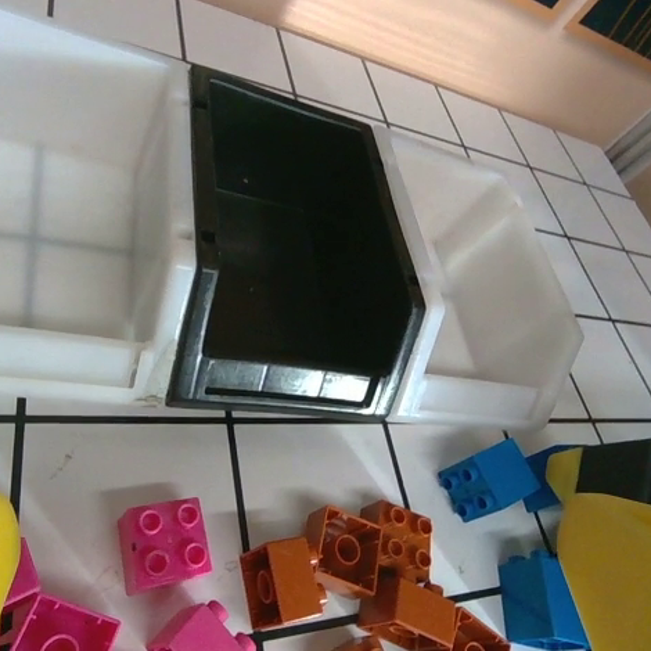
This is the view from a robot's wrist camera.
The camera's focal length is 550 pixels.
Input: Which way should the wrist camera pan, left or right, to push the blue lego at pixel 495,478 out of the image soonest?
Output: Left
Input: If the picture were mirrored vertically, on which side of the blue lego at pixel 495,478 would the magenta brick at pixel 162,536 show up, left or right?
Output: Left
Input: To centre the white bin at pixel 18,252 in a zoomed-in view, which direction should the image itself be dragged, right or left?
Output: Right
